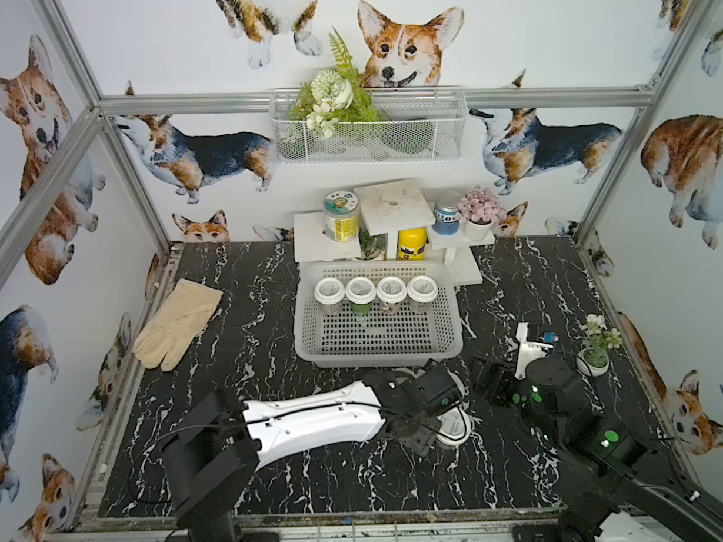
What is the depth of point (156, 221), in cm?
118.1
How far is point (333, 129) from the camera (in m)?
0.826
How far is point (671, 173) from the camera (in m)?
0.941
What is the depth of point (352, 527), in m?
0.784
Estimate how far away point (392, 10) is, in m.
0.843
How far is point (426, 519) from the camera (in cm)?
80.3
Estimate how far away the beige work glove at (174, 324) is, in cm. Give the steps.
Actual size ≈ 24.4 cm
Edge pixels: (143, 365), (204, 284)
Apparent size = √((204 - 143)² + (365 - 284)²) = 101 px
Focal length ≈ 440 px
Depth = focal length · actual size / apparent size = 440 · 24.4 / 101 = 106.3 cm
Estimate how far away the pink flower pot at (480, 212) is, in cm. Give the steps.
Actual size ≈ 9.6 cm
Edge pixels: (464, 228), (496, 196)
Apparent size = √((496 - 464)² + (228 - 196)²) = 45 px
Depth = focal length · actual size / apparent size = 440 · 9.6 / 45 = 93.9 cm
